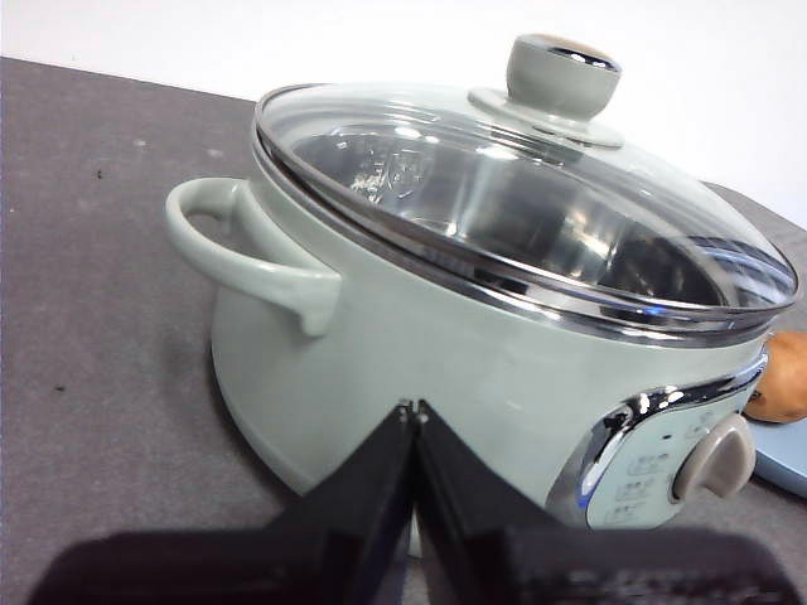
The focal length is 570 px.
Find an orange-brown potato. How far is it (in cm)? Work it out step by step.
Pixel: (779, 402)
Opposite edges: (776, 334), (776, 421)
Span in pixels = 421 - 334 = 87 px
Physical span ≈ 6.2 cm
Depth = focal length × physical span / span in pixels = 570 × 6.2 / 87 = 40.6 cm
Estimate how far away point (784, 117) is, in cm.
96.4
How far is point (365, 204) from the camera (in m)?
0.178
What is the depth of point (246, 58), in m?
0.699
